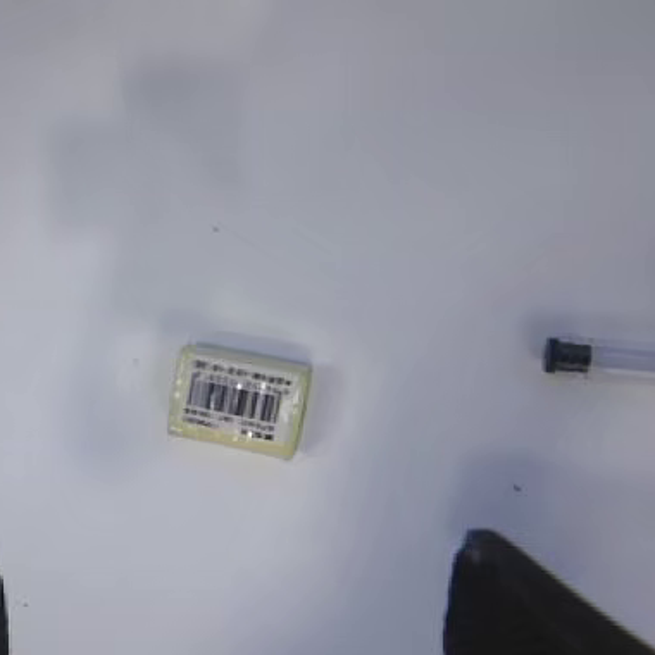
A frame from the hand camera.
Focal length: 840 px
A ruler laid along the barcode sticker at (x=242, y=400) would read about 0.031 m.
The distance between the lens and the barcode sticker at (x=242, y=400) is 0.199 m.
The barcode sticker at (x=242, y=400) is approximately 0.022 m in width.
